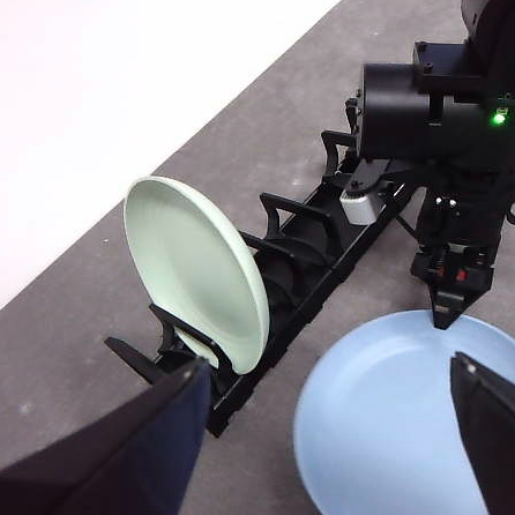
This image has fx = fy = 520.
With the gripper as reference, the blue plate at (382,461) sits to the right.
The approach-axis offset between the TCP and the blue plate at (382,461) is 19.6 cm.
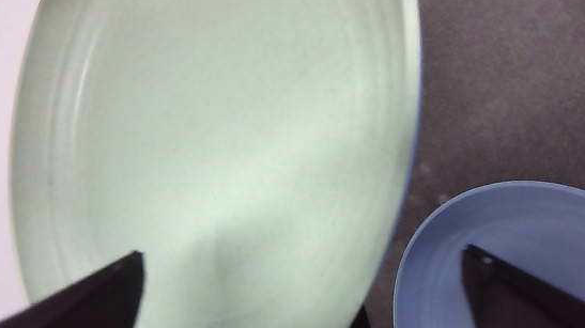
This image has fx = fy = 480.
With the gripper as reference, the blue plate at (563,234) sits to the right.
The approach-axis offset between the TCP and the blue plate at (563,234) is 12.9 cm.
